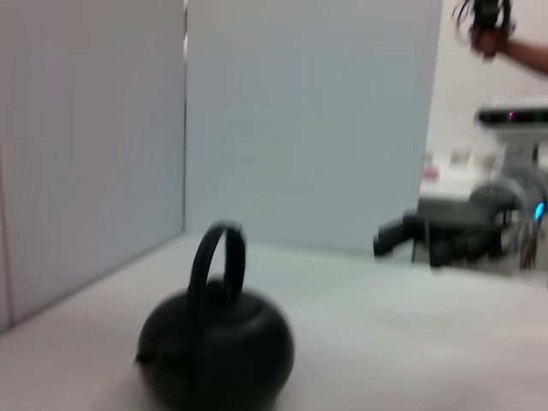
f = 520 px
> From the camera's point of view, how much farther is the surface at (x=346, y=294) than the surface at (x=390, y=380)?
My estimate is 20.1 centimeters.
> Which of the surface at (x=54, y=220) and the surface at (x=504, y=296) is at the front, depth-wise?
The closer one is the surface at (x=54, y=220).
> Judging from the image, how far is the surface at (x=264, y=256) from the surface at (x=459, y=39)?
Straight line: 171.0 centimeters.
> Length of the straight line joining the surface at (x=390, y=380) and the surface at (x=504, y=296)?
Close to 30.4 centimeters.
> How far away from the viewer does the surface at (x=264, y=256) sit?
It's about 84.3 centimeters away.
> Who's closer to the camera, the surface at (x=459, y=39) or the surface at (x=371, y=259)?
The surface at (x=371, y=259) is nearer the lens.
